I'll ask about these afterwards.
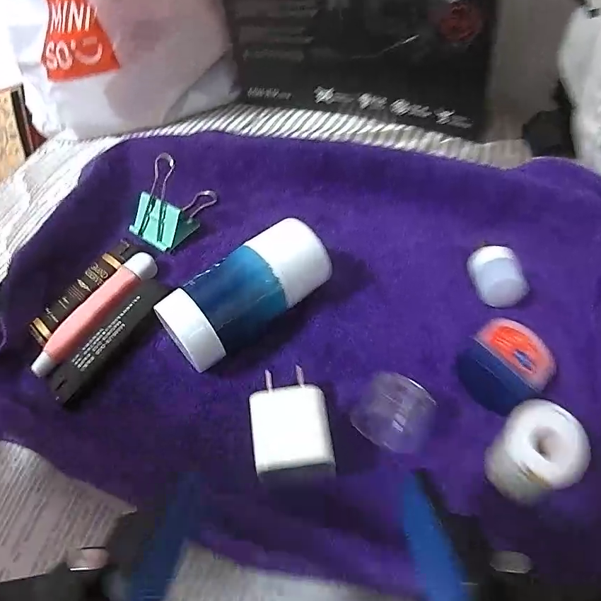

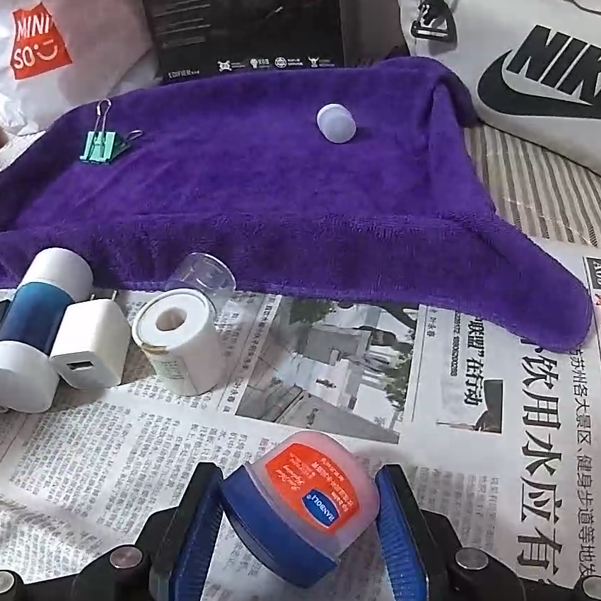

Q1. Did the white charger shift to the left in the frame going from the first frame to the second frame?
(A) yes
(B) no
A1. (A)

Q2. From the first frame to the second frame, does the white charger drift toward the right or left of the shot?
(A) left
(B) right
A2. (A)

